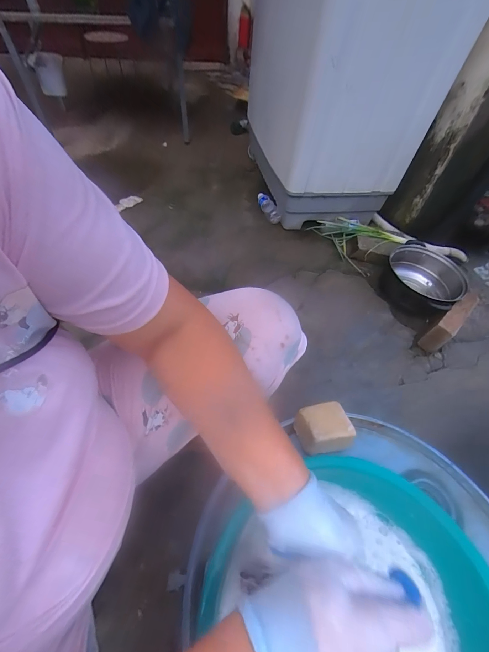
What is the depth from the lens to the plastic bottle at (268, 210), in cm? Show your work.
Edge pixels: (258, 193), (279, 223)
True size parallel to the image plane ~ 17.3 cm
Apparent size = sqrt((279 - 258)**2 + (223 - 193)**2) = 37 px
Focal length ~ 290 px
Depth = focal length * true size / apparent size = 290 * 17.3 / 37 = 135.6 cm
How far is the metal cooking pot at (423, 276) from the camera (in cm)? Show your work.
Edge pixels: (387, 259), (465, 294)
True size parallel to the image plane ~ 33.9 cm
Apparent size = sqrt((465 - 387)**2 + (294 - 259)**2) = 85 px
Depth = focal length * true size / apparent size = 290 * 33.9 / 85 = 115.7 cm
